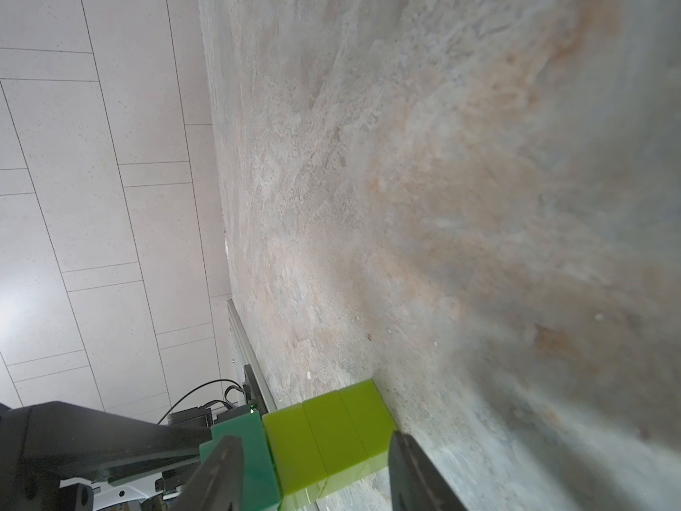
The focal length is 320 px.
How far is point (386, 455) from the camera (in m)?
0.14
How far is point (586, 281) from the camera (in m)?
0.07
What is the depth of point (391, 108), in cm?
11.7
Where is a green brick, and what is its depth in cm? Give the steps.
Location: (291, 441)
Edge pixels: (274, 462), (319, 454)
Apparent size = √((319 − 274)² + (462 − 454)²) = 46 px
True size ≈ 1.9 cm
Depth = focal length × true size ÷ apparent size = 320 × 1.9 ÷ 46 = 13.2 cm
